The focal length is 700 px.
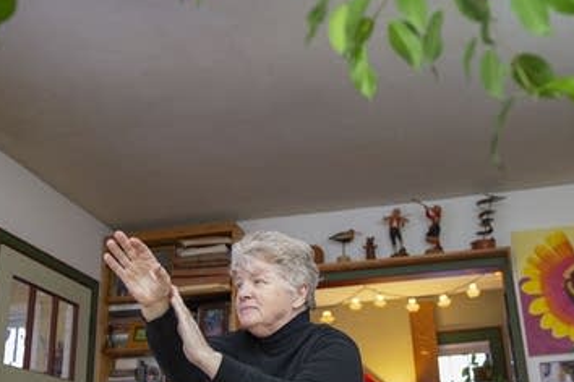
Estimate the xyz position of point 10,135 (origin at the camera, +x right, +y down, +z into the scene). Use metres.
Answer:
(-1.38, -0.28, 3.61)

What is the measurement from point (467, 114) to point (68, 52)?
1913 millimetres

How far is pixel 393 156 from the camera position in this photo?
399cm

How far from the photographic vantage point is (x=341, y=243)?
4.70 meters

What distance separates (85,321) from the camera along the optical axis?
4.46m

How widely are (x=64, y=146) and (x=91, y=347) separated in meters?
1.45

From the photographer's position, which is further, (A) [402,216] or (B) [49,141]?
(A) [402,216]

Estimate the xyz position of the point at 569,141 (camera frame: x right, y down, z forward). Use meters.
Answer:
(1.61, -0.28, 3.91)

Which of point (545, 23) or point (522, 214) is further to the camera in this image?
point (522, 214)

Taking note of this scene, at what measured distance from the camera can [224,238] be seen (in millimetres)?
4677

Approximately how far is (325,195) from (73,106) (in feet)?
5.74

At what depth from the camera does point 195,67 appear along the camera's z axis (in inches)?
121

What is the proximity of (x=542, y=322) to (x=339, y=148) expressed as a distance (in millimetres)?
1702

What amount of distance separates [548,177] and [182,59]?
2560mm

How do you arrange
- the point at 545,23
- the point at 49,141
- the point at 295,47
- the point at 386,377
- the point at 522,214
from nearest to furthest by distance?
1. the point at 545,23
2. the point at 295,47
3. the point at 49,141
4. the point at 522,214
5. the point at 386,377

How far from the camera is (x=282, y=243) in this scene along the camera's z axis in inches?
70.7

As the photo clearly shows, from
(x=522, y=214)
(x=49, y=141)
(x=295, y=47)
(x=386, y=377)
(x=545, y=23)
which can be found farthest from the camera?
(x=386, y=377)

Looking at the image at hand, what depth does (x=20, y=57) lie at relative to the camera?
297cm

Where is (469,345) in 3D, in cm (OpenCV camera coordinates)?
(194, 164, 725)

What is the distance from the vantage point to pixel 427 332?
733 centimetres

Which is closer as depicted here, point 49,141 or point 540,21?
point 540,21

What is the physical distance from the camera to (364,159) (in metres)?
4.02

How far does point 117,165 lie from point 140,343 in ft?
4.17
